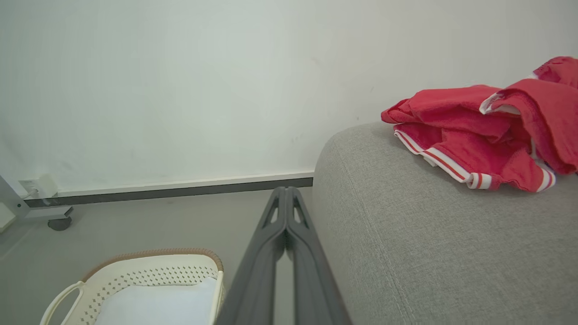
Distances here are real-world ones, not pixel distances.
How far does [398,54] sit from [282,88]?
1.069 feet

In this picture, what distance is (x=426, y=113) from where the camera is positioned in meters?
0.28

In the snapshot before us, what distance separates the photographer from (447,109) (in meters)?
0.27

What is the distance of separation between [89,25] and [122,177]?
0.49m

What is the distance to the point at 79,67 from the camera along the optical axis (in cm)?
58.3

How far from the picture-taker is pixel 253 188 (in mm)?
844

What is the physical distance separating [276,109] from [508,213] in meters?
0.58

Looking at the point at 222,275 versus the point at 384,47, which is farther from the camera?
the point at 384,47

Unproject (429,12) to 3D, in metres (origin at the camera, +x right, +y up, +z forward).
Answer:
(0.353, 0.418, 0.521)

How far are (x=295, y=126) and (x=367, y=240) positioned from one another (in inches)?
20.23

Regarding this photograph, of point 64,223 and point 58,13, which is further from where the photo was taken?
point 64,223

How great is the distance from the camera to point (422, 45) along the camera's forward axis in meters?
0.57

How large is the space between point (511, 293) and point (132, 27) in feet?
2.72

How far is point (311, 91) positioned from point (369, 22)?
0.715 feet

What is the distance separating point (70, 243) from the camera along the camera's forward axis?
0.70m

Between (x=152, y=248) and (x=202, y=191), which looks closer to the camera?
(x=152, y=248)

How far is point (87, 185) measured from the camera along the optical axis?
2.698 ft

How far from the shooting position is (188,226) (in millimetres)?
732

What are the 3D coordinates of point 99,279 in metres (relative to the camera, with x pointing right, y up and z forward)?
(-0.400, -0.210, 0.450)

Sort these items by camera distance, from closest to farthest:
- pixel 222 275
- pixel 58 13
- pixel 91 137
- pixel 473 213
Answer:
pixel 473 213
pixel 222 275
pixel 58 13
pixel 91 137

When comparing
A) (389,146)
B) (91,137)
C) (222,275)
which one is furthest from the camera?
(91,137)

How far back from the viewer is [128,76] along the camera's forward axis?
1.977 feet

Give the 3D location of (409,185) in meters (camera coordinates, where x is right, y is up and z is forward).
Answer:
(0.153, -0.007, 0.273)
